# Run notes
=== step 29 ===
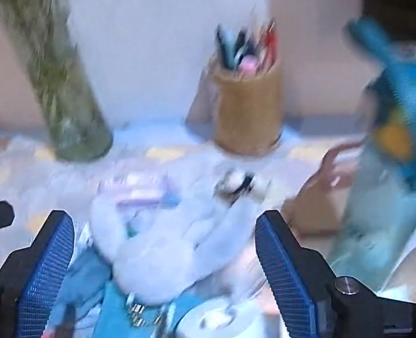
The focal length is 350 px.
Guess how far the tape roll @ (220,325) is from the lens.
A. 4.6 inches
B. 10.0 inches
B
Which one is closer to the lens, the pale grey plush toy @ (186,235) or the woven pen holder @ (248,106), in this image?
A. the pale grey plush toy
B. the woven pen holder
A
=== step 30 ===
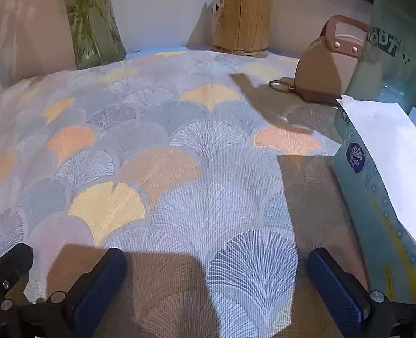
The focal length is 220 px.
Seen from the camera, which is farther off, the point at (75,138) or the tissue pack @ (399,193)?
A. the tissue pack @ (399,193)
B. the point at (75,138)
B
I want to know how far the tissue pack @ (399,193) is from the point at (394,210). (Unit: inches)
0.5 inches
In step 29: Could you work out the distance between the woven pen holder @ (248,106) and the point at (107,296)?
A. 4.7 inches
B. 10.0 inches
B
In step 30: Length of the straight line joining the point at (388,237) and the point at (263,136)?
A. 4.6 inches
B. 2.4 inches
A
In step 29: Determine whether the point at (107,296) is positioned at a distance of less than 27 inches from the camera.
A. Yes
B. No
A
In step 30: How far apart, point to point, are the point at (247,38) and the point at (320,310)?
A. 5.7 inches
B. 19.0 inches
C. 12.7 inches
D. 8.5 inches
C
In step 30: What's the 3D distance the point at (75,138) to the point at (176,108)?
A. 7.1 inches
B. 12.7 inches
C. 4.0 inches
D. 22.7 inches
C
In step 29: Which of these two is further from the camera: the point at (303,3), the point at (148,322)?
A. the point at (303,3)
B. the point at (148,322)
A
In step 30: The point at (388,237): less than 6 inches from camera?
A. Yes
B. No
A
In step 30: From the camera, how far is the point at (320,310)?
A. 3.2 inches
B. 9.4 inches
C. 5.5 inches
A
